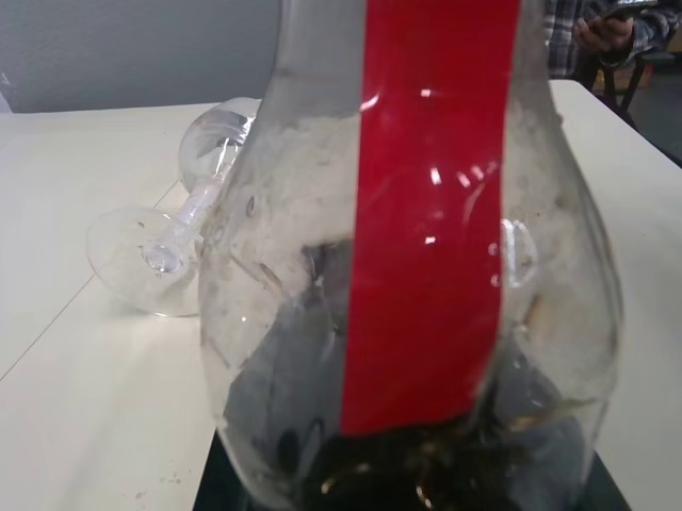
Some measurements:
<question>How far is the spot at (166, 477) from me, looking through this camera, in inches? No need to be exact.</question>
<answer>7 in.</answer>
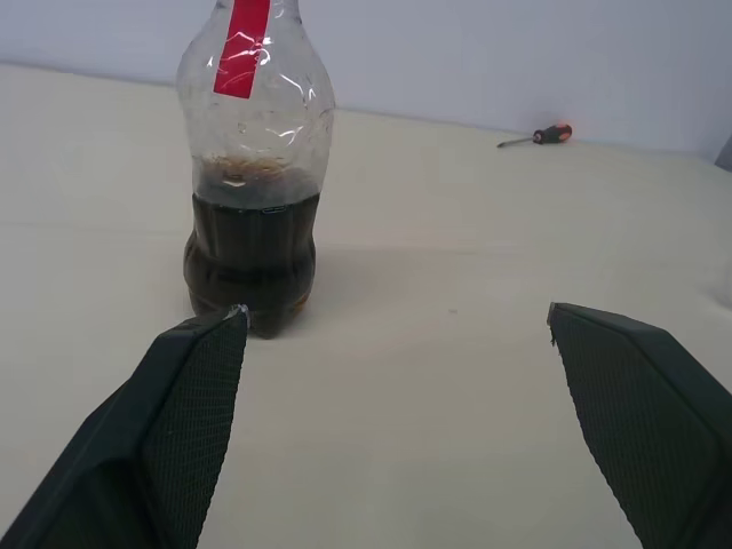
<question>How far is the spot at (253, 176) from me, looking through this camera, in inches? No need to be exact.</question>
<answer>7 in.</answer>
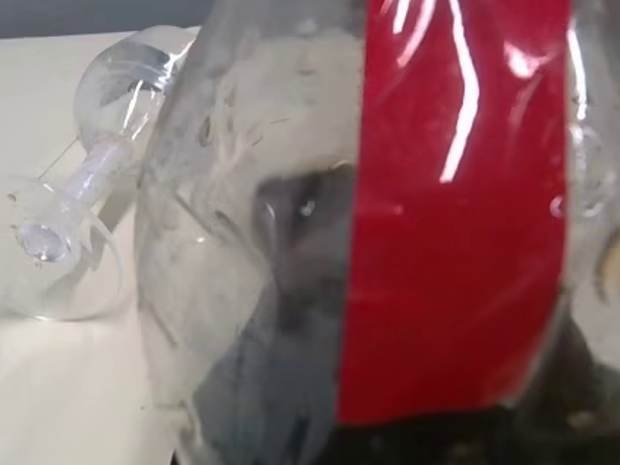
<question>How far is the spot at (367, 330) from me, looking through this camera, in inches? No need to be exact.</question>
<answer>2 in.</answer>
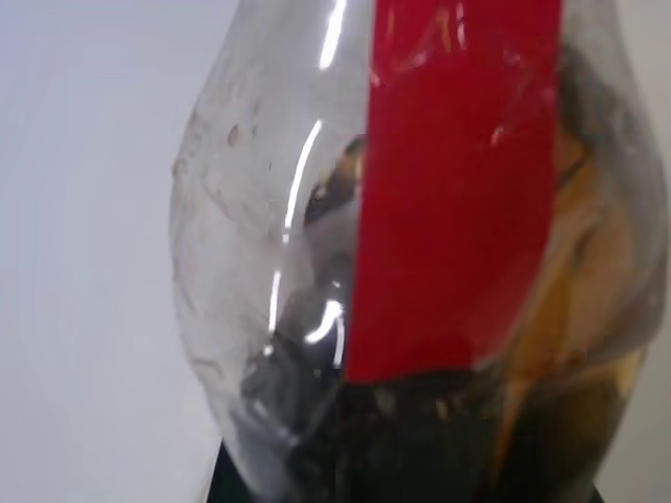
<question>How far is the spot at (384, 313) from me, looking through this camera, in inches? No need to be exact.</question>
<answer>6 in.</answer>
